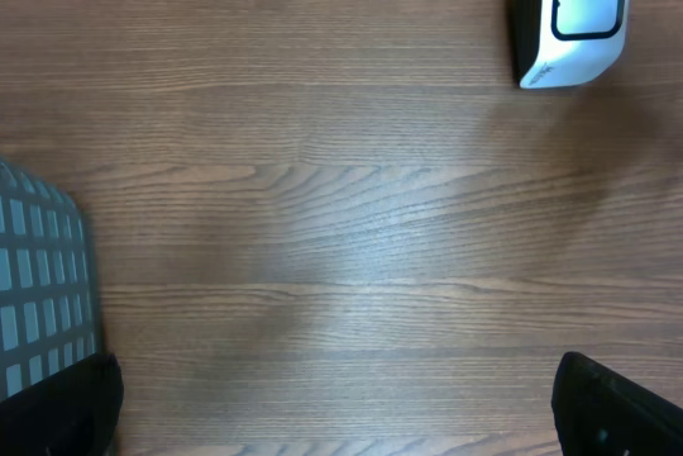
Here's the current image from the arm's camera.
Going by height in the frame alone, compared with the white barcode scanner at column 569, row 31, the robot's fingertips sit lower.
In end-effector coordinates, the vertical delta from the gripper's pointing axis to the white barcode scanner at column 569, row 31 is 7cm up.
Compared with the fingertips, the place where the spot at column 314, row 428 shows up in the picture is lower.
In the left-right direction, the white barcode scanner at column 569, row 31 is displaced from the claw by 23cm to the right.
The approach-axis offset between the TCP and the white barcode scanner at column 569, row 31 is 37cm.
